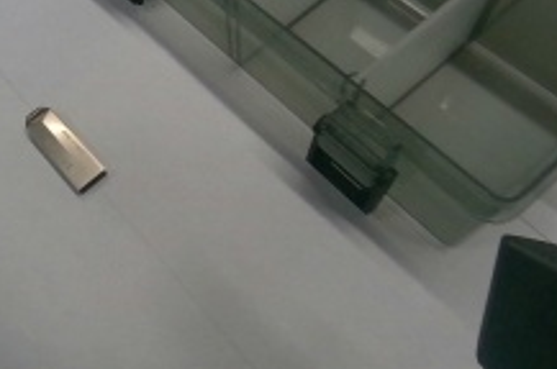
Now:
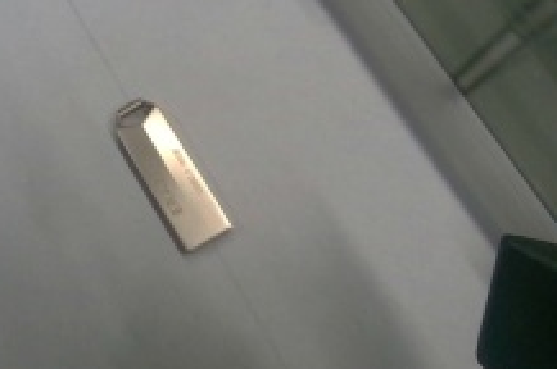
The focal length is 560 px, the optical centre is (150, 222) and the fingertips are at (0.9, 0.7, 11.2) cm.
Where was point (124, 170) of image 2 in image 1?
[35, 153]
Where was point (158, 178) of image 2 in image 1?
[54, 150]
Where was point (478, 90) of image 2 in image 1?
[250, 62]
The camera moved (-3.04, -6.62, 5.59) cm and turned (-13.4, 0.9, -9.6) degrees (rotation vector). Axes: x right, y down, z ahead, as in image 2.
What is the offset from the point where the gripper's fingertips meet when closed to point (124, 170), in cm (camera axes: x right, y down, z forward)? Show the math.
Same point in image 1: (35, 153)
Lens distortion: small
With the camera's turn undone = (35, 153) rotated by (13.4, -0.9, 9.6) degrees = (44, -7)
Parallax in y = -7 − 170 = -177 px
Pixels from centre = -7 − 222 = -229 px
Depth = (focal length × move down − pixels from centre × move ahead) / parallax = (560 × (-6.62) − (-229) × 5.59) / (-177) = (-3707.2 − (-1280.11)) / (-177) = -2427.09 / (-177) = 13.7 cm
Right of the camera = (x − centre x) × depth / focal length = (124 − 150) × 13.7 / 560 = -0.6 cm
Down from the camera = (y − centre y) × depth / focal length = (170 − 222) × 13.7 / 560 = -1.3 cm
From the fingertips = (right, down, depth) − fingertips = (-0.6, -1.3, 13.7) − (0.9, 0.7, 11.2) = (-1.5, -2.0, 2.5) cm
Between the fingers? no
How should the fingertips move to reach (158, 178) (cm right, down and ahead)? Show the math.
Same point in image 1: (54, 150)
Lens distortion: small
With the camera's turn undone = (54, 150) rotated by (13.4, -0.9, 9.6) degrees = (64, -7)
Parallax in y = -7 − 178 = -185 px
Pixels from centre = -7 − 222 = -229 px
Depth = (focal length × move down − pixels from centre × move ahead) / parallax = (560 × (-6.62) − (-229) × 5.59) / (-185) = (-3707.2 − (-1280.11)) / (-185) = -2427.09 / (-185) = 13.1 cm
Right of the camera = (x − centre x) × depth / focal length = (158 − 150) × 13.1 / 560 = 0.2 cm
Down from the camera = (y − centre y) × depth / focal length = (178 − 222) × 13.1 / 560 = -1.0 cm
From the fingertips = (right, down, depth) − fingertips = (0.2, -1.0, 13.1) − (0.9, 0.7, 11.2) = (-0.7, -1.7, 1.9) cm
Between the fingers? no
